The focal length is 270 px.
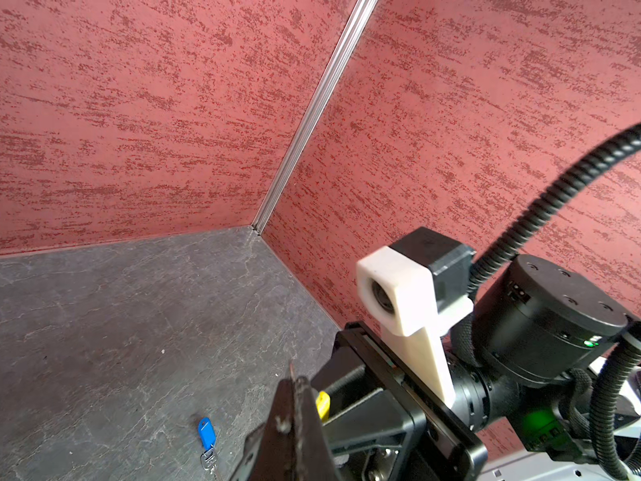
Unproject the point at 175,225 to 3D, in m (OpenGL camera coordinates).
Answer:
(-0.405, 0.039, -0.711)

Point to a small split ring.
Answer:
[207, 458]

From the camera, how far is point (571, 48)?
558 millimetres

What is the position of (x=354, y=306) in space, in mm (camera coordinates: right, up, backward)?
(99, -191, -859)

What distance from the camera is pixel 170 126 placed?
0.530 meters

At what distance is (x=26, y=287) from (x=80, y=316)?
3.89 inches

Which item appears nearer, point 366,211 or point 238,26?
point 238,26

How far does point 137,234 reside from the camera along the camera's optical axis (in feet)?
2.084

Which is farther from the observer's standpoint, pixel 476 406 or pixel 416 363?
pixel 476 406

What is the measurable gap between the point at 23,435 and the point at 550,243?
3.039 feet

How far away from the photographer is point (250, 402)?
0.502 m

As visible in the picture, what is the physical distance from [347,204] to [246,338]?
456mm

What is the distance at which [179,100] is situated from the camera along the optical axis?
51.0 centimetres

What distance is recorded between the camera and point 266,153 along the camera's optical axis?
807mm

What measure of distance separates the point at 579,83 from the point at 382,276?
0.688m

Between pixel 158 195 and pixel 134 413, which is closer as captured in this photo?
pixel 134 413

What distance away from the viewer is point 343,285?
2.849 ft

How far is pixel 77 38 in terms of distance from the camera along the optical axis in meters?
0.347
